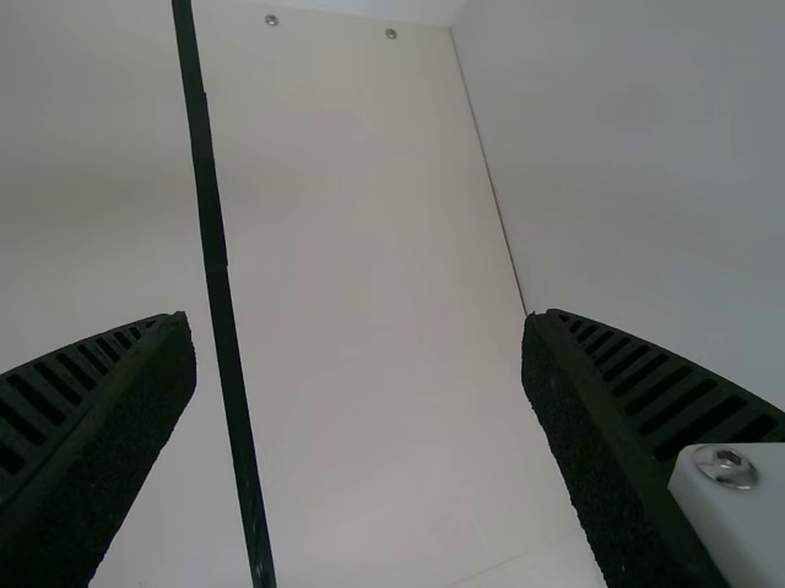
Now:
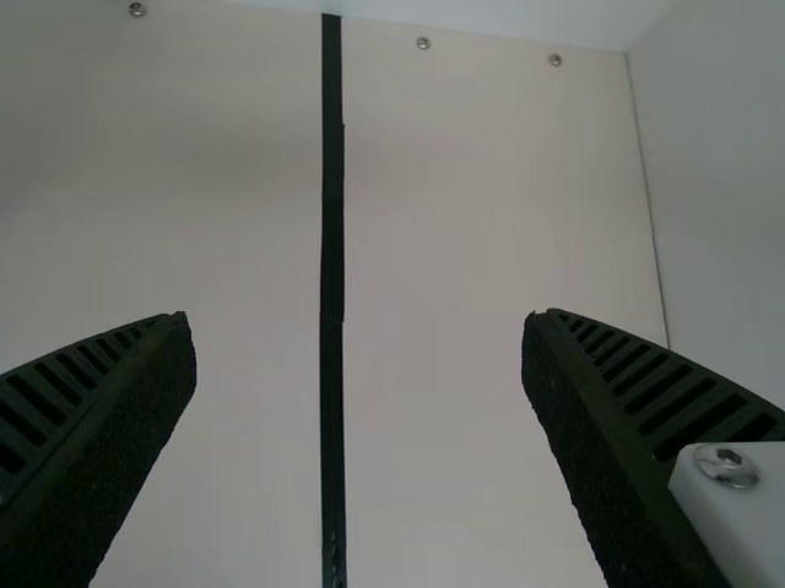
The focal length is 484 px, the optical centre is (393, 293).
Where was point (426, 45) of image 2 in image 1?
[274, 22]
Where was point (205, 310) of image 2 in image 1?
[87, 267]
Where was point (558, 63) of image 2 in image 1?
[394, 37]
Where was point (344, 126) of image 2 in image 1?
[205, 94]
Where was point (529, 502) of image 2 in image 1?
[412, 401]
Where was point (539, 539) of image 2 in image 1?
[424, 430]
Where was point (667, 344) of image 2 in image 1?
[510, 262]
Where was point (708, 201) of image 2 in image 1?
[521, 139]
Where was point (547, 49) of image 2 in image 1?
[383, 24]
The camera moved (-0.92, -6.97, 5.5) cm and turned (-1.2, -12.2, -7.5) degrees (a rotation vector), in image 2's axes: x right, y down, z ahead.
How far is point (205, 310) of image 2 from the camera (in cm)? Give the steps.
Same point in image 1: (87, 267)
Lens distortion: small
Without the rotation = (87, 267) rotated by (1.2, 12.2, 7.5) degrees = (221, 230)
Disparity in y = 230 - 310 = -80 px
Pixels from centre = 230 - 293 = -63 px
Depth = (focal length · move down - pixels from centre · move ahead) / disparity = (484 · (-6.97) - (-63) · 5.5) / (-80) = (-3373.48 - (-346.5)) / (-80) = -3026.98 / (-80) = 37.8 cm
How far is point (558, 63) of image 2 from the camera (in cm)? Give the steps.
Same point in image 1: (394, 37)
Lens distortion: small
Without the rotation = (394, 37) rotated by (1.2, 12.2, 7.5) degrees = (535, 25)
Disparity in y = 25 - 63 = -38 px
Pixels from centre = 25 - 293 = -268 px
Depth = (focal length · move down - pixels from centre · move ahead) / disparity = (484 · (-6.97) - (-268) · 5.5) / (-38) = (-3373.48 - (-1474)) / (-38) = -1899.48 / (-38) = 50.0 cm
